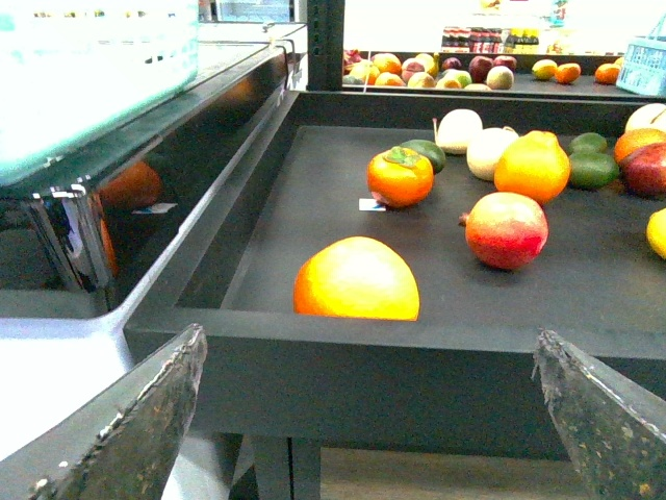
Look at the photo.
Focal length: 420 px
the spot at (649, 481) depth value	3 inches
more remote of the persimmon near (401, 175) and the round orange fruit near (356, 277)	the persimmon
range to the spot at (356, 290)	11 inches
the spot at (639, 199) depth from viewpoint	24 inches
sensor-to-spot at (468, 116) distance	28 inches
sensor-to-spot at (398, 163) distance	21 inches
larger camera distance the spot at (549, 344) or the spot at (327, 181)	the spot at (327, 181)
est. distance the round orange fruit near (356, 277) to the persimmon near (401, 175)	11 inches
